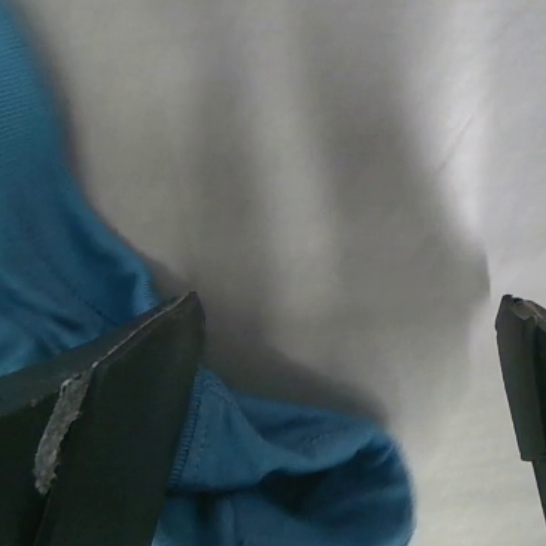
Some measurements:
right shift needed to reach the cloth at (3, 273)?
No
